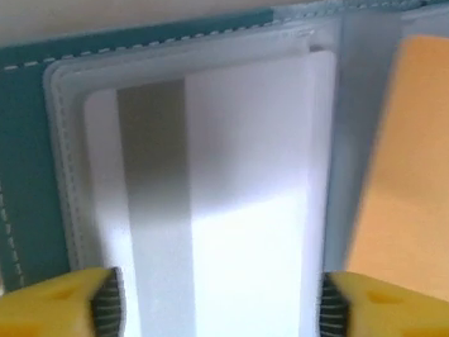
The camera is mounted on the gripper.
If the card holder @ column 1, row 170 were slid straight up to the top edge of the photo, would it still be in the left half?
yes

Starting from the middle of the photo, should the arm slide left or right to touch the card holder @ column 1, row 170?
left

